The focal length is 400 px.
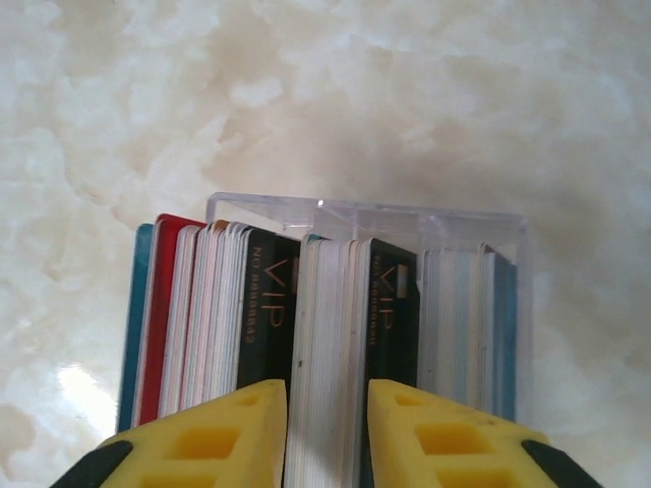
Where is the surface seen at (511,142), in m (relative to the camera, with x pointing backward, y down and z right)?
(-0.178, -0.047, 0.083)

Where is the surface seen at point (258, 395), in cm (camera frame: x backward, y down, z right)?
(-8.1, 3.0, -1.4)

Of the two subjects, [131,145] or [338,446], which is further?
[131,145]

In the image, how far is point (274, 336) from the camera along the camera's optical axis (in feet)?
0.33

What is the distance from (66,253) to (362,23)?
0.19m

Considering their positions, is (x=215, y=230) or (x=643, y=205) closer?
(x=215, y=230)

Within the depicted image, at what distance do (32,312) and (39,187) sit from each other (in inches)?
2.53

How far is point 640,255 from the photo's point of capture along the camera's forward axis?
0.543ft

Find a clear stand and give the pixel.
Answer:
(407, 217)

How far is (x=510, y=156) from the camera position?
0.18 m

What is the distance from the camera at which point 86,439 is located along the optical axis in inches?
7.29

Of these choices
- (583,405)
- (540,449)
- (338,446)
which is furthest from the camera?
(583,405)

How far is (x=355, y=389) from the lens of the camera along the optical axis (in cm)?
9.6

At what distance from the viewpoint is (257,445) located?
0.209ft

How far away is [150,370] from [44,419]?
14.0 centimetres

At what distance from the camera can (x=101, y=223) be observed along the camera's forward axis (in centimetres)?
19.8

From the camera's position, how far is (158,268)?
0.10m

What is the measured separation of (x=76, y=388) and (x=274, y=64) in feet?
0.60
